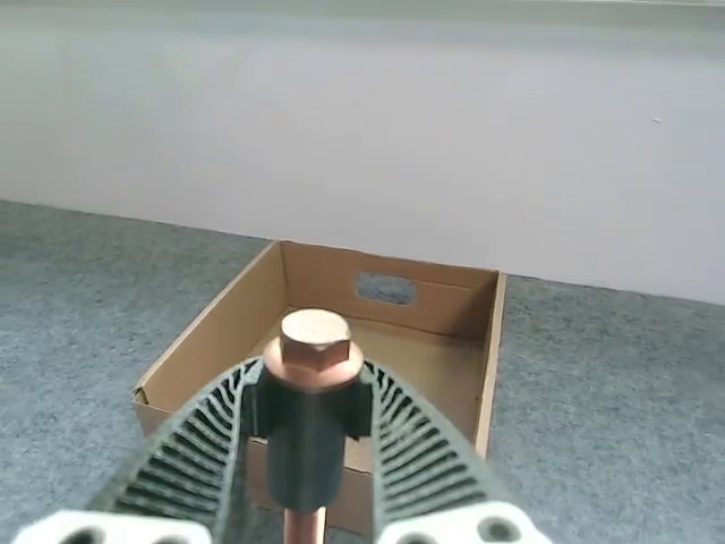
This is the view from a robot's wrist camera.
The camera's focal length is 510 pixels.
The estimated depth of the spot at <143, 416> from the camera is 27.5cm.
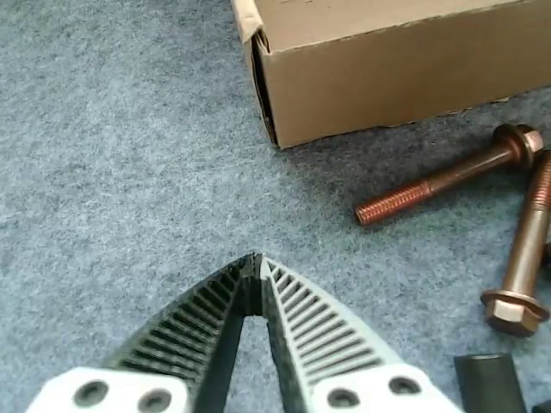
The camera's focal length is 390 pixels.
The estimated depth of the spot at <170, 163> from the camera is 17.7cm.
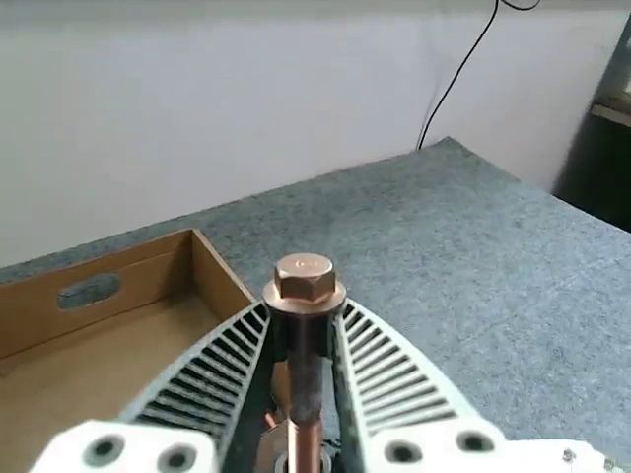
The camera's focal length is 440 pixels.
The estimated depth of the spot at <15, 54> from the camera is 33.1cm.
